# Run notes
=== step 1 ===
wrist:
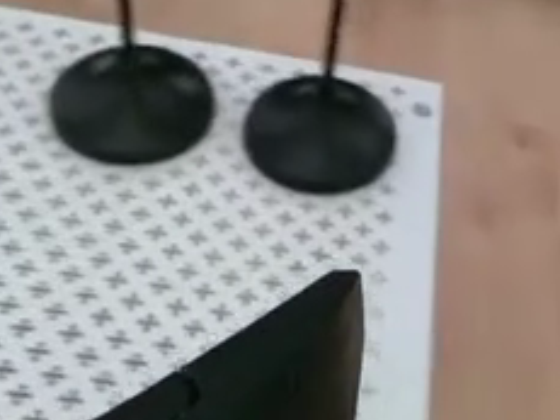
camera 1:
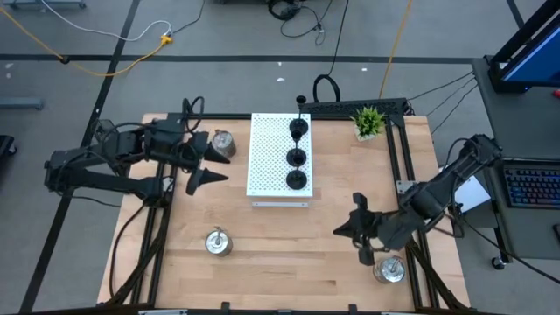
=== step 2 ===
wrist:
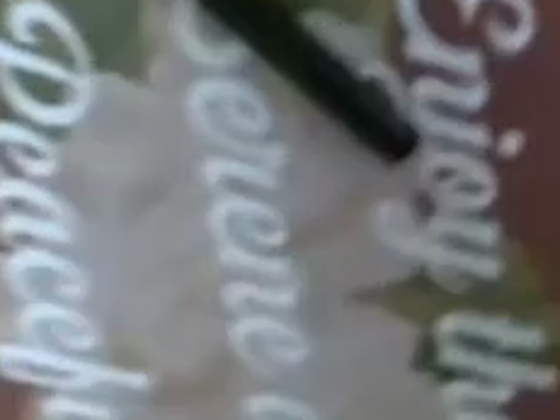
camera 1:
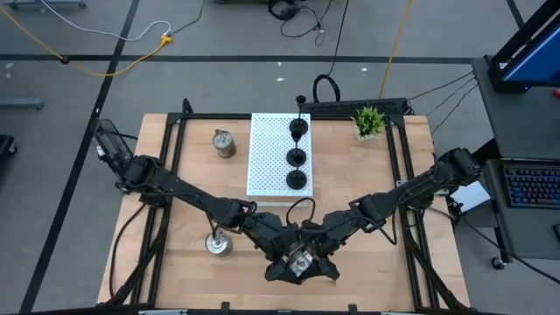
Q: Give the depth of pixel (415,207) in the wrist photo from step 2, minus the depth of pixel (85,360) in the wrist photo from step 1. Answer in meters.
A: -0.244
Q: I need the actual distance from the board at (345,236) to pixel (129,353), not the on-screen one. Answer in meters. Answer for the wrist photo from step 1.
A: 0.092
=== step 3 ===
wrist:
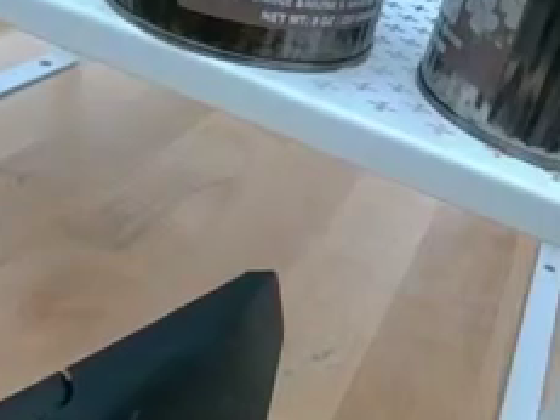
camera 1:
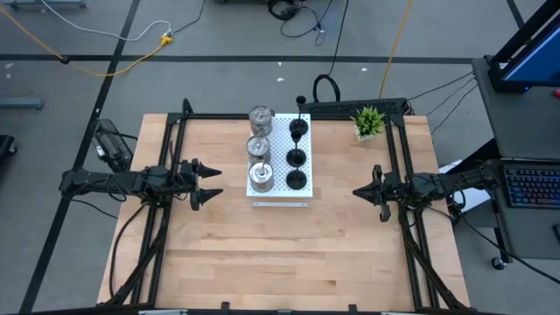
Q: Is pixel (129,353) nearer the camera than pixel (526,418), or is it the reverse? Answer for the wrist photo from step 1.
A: pixel (129,353)
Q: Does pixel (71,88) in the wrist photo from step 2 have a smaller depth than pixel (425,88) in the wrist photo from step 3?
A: yes
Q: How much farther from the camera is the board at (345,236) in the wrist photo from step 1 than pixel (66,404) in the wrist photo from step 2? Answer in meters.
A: 0.269
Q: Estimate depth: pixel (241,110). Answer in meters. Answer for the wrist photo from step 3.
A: 0.202
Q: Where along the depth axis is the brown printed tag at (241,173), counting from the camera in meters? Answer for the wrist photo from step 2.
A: 0.048
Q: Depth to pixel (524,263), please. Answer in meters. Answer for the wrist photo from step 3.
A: 0.403
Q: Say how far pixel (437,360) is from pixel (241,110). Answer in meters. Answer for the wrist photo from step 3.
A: 0.172
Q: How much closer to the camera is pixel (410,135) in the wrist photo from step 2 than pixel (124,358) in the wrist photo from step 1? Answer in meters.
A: 0.246
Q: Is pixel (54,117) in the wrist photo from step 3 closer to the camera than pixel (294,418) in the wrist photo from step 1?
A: no
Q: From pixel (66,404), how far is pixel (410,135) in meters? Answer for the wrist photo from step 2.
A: 0.029
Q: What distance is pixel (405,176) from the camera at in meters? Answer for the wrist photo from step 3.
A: 0.192
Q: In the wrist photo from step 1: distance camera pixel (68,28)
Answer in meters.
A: 0.399
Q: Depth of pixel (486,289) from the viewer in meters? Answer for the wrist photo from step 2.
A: 0.047
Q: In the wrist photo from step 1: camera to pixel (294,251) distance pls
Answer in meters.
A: 0.321
